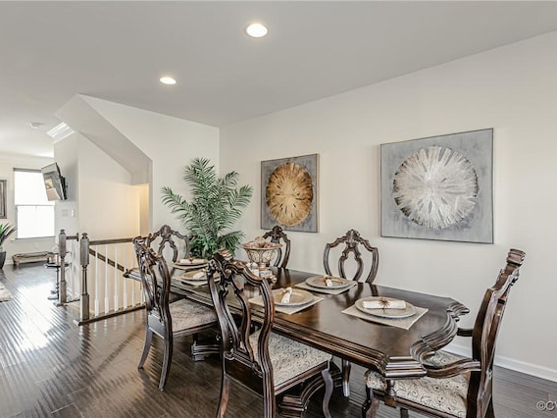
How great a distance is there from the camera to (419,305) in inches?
76.4

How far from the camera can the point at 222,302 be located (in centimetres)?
180

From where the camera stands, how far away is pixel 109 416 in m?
2.10

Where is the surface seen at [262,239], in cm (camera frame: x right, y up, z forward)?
(-15, -28, 283)

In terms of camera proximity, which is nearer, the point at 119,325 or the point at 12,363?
the point at 12,363

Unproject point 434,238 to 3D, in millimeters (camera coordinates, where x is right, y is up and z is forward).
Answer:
(1503, -287, 2916)

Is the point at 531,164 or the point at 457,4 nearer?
the point at 457,4

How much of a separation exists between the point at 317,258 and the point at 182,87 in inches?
102

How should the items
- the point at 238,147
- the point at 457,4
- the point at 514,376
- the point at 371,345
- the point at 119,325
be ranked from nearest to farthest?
the point at 371,345
the point at 457,4
the point at 514,376
the point at 119,325
the point at 238,147

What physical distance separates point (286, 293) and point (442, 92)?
2.41 meters

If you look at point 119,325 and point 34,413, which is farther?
point 119,325

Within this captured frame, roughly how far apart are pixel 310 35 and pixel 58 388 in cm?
340

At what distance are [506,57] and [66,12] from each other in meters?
3.44

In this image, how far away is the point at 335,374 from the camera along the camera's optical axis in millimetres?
2318

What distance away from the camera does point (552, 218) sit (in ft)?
7.81

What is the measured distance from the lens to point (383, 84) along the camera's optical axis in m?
3.29

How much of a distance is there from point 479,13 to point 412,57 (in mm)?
664

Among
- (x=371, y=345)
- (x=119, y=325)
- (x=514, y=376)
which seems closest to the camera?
(x=371, y=345)

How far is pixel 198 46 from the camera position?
8.57 ft

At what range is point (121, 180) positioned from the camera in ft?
18.1

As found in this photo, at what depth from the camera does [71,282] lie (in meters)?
5.69

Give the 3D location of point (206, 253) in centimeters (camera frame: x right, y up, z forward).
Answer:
(-107, -66, 458)

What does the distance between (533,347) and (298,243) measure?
2.54 m
